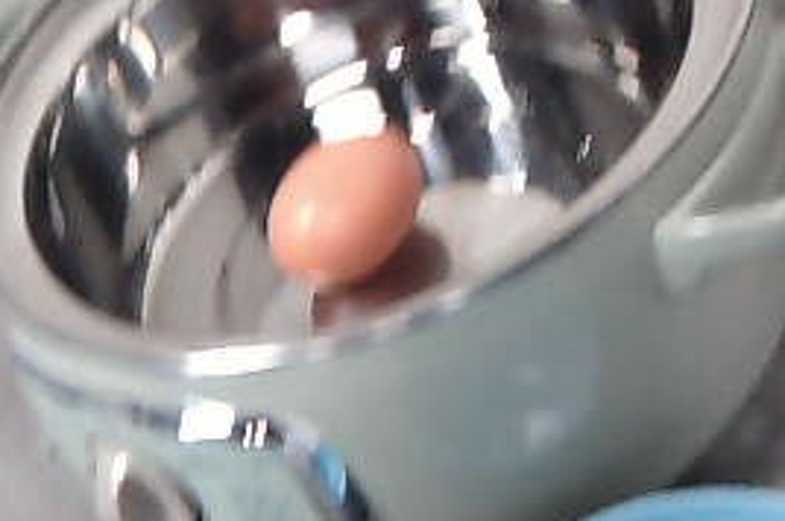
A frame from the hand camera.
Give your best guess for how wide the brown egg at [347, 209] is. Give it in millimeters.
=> 58 mm.
